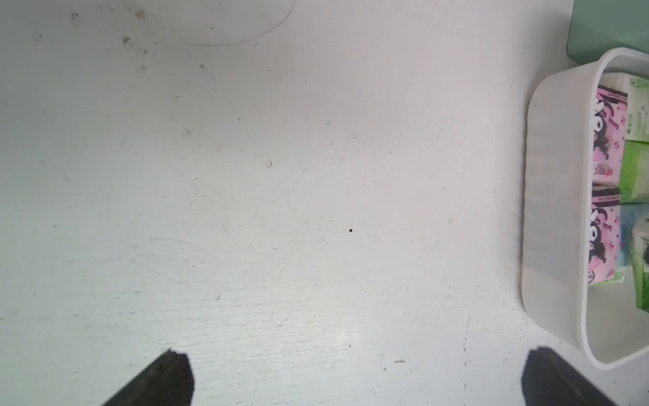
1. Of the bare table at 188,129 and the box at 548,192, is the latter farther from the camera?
Yep.
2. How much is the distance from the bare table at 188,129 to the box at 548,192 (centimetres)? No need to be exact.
I get 28 centimetres.
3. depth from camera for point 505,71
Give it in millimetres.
The camera is 289 millimetres from point 505,71.
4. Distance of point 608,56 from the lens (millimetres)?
About 243 millimetres.
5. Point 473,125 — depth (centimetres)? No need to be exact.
About 28 centimetres.
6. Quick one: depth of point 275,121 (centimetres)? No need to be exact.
22 centimetres or so.
